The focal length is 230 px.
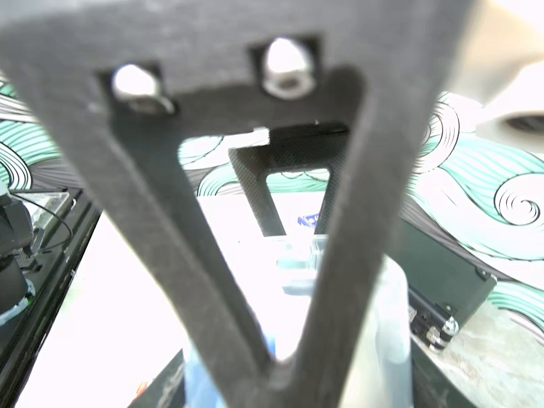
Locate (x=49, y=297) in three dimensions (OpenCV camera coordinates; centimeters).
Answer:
(-29.9, 11.8, 34.8)

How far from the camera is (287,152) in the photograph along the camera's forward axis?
0.385 ft

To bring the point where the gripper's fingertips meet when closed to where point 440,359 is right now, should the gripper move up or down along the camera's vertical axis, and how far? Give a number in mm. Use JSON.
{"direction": "down", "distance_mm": 178}

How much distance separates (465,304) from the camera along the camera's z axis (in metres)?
0.353

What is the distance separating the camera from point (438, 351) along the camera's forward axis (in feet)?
1.115

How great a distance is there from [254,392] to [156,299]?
36.7 cm

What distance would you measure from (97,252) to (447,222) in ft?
2.398

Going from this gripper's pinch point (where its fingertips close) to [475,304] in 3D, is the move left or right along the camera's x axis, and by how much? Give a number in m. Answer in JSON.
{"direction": "right", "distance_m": 0.351}

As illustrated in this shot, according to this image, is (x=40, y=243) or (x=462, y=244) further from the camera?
(x=462, y=244)

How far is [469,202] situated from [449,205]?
0.137 ft

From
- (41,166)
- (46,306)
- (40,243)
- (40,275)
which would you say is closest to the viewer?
(46,306)

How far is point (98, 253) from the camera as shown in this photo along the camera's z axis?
0.425m

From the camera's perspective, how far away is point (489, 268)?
1.433ft

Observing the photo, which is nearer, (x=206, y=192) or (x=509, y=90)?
(x=509, y=90)

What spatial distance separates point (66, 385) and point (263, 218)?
0.312 m

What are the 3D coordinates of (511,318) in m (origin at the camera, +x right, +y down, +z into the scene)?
(0.470, 0.211, 0.401)

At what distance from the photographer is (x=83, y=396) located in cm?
26.5

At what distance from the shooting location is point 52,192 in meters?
0.541

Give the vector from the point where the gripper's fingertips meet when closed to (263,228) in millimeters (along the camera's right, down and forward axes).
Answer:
(-15, -38, 28)

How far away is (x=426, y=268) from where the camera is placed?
40.9 centimetres

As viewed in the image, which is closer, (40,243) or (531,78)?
(531,78)

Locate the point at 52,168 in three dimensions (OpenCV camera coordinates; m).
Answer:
(-0.467, -0.072, 0.548)

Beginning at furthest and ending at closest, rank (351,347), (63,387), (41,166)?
(41,166), (63,387), (351,347)

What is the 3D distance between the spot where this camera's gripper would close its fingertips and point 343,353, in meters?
0.049

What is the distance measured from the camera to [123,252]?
1.422 feet

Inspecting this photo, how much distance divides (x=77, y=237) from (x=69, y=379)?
0.783 ft

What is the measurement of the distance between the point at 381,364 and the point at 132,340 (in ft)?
1.135
